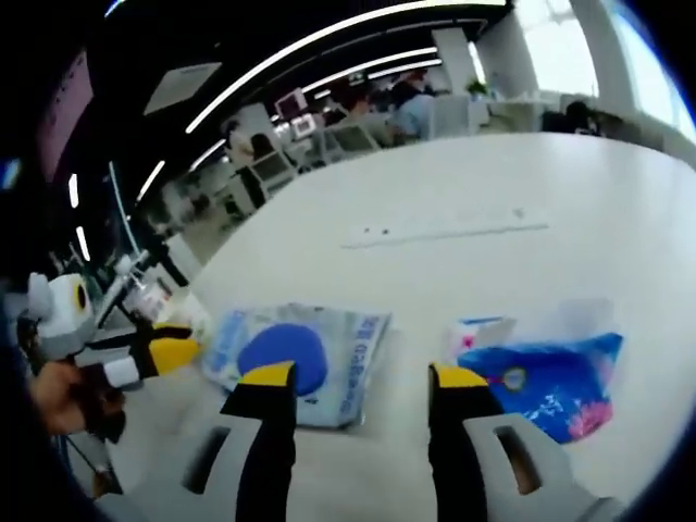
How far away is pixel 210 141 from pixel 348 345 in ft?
18.738

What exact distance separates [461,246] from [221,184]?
5.355 m

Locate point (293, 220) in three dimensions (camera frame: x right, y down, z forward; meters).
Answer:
(-0.154, -0.107, 0.523)

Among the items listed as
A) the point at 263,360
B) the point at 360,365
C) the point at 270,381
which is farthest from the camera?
the point at 263,360

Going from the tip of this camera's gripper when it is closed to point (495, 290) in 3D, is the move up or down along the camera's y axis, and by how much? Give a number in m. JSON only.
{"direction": "up", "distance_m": 0.031}

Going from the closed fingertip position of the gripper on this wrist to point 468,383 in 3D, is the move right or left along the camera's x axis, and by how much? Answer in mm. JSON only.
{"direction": "right", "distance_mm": 34}

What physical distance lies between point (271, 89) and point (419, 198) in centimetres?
554.7

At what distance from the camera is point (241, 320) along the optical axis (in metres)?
0.261

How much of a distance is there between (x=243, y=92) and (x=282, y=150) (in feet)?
11.383

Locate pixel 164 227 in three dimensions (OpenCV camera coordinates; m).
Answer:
(-4.175, -0.815, 3.619)

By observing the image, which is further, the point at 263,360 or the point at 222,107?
the point at 222,107

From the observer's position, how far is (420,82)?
3.920 metres

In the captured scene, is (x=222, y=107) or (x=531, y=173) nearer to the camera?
(x=531, y=173)

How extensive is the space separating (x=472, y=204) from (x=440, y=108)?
158.4cm

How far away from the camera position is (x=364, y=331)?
190 mm

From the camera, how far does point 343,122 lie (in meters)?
1.744

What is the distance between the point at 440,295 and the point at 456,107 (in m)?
1.856

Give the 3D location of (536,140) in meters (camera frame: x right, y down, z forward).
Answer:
(0.547, -0.384, 0.471)

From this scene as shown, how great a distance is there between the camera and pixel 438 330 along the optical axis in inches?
7.35

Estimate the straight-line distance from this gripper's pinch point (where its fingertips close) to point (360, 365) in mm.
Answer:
39

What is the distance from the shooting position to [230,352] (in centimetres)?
23.1

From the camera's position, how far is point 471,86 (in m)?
2.178

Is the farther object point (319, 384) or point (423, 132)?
point (423, 132)

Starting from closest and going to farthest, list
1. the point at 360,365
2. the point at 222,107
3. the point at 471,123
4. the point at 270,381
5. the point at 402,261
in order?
the point at 270,381 → the point at 360,365 → the point at 402,261 → the point at 471,123 → the point at 222,107

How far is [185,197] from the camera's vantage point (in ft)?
12.938

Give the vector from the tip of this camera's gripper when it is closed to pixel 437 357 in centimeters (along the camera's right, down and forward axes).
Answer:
(5.2, 1.8, 4.0)

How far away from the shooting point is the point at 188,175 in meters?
3.836
